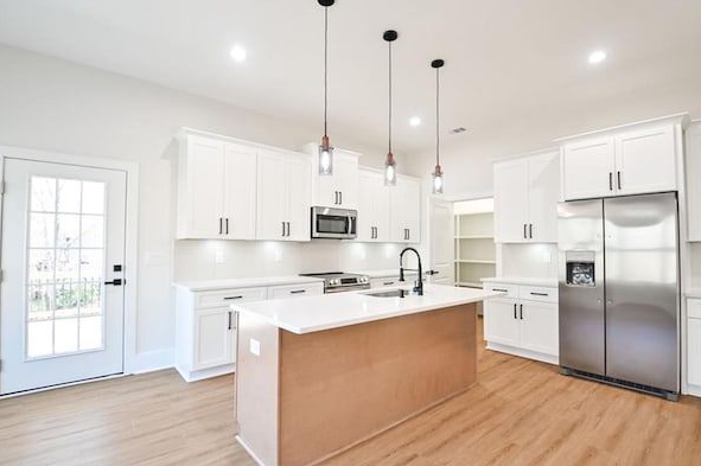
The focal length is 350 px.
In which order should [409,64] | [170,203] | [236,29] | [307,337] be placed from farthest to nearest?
[170,203] > [409,64] > [236,29] > [307,337]

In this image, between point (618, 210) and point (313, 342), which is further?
point (618, 210)

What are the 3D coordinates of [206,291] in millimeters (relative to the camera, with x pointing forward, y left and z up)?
(3680, 1489, -607)

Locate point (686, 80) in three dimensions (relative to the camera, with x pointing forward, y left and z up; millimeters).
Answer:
(3651, -3576, 1627)

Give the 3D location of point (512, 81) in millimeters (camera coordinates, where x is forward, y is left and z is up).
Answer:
(3823, -1791, 1668)

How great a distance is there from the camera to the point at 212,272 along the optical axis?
4339 millimetres

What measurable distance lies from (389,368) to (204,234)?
252 cm

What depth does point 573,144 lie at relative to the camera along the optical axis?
385cm

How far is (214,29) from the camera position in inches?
117

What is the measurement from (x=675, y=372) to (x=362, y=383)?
293cm

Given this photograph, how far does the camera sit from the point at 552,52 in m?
3.24

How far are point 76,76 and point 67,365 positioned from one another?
114 inches

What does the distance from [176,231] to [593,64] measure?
188 inches

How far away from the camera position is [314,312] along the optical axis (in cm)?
228

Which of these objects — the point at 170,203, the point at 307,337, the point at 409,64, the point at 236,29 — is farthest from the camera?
the point at 170,203

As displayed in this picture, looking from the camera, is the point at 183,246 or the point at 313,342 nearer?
the point at 313,342

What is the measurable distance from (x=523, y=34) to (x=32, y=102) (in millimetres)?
4539

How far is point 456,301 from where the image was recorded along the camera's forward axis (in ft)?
8.99

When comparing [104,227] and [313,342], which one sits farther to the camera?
[104,227]

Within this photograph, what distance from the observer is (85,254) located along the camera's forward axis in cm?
364

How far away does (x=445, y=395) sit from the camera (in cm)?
311

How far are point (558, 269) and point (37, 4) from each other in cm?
555

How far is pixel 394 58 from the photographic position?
3388 millimetres
